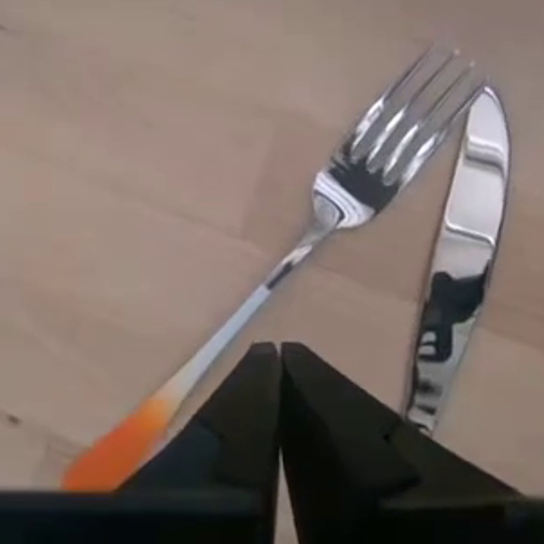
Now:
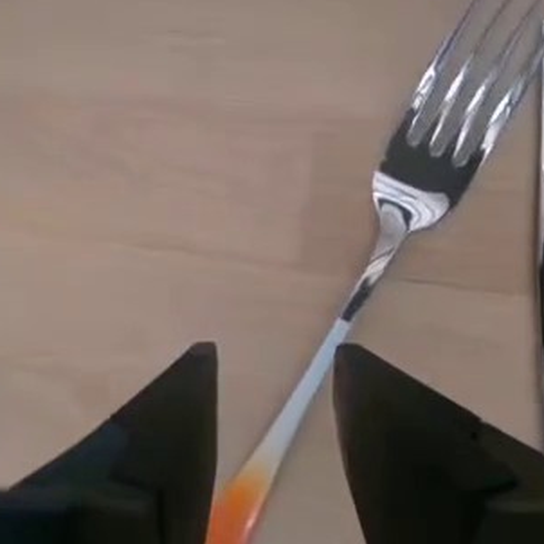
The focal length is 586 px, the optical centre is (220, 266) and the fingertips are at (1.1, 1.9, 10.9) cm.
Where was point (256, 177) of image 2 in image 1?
[222, 152]
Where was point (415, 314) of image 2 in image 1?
[325, 296]
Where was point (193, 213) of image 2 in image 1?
[162, 170]
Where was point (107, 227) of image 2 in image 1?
[85, 166]
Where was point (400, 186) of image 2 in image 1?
[338, 188]
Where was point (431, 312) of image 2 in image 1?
[337, 297]
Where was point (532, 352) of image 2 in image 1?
[409, 346]
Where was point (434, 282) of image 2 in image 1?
[345, 274]
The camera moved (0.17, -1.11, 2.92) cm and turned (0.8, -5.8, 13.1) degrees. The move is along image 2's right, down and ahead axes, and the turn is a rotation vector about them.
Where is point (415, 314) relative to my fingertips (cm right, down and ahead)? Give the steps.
Match in image 1: (325, 296)
Lens distortion: small
With the camera's turn undone = (325, 296) rotated by (-0.8, 5.8, -13.1) degrees = (392, 273)
Parallax in y = 273 - 314 = -41 px
Pixels from centre = 273 - 266 = 7 px
Depth = (focal length · move down - pixels from centre · move ahead) / parallax = (586 · (-1.11) - 7 · 2.92) / (-41) = (-650.46 - 20.44) / (-41) = -670.9 / (-41) = 16.4 cm
Right of the camera = (x - centre x) · depth / focal length = (415 - 220) · 16.4 / 586 = 5.5 cm
Down from the camera = (y - centre y) · depth / focal length = (314 - 266) · 16.4 / 586 = 1.3 cm
From the fingertips = (right, down, depth) - fingertips = (5.5, 1.3, 16.4) - (1.1, 1.9, 10.9) = (4.4, -0.6, 5.5) cm
Would the fingertips close on that exact spot? no
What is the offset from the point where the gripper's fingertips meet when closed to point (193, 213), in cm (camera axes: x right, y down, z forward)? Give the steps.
Match in image 1: (162, 170)
Lens distortion: small
With the camera's turn undone = (162, 170) rotated by (-0.8, 5.8, -13.1) degrees = (202, 188)
Parallax in y = 188 - 213 = -25 px
Pixels from centre = 188 - 266 = -78 px
Depth = (focal length · move down - pixels from centre · move ahead) / parallax = (586 · (-1.11) - (-78) · 2.92) / (-25) = (-650.46 - (-227.76)) / (-25) = -422.7 / (-25) = 16.9 cm
Right of the camera = (x - centre x) · depth / focal length = (193 - 220) · 16.9 / 586 = -0.8 cm
Down from the camera = (y - centre y) · depth / focal length = (213 - 266) · 16.9 / 586 = -1.5 cm
From the fingertips = (right, down, depth) - fingertips = (-0.8, -1.5, 16.9) - (1.1, 1.9, 10.9) = (-1.9, -3.4, 6.0) cm
Would the fingertips close on that exact spot? no
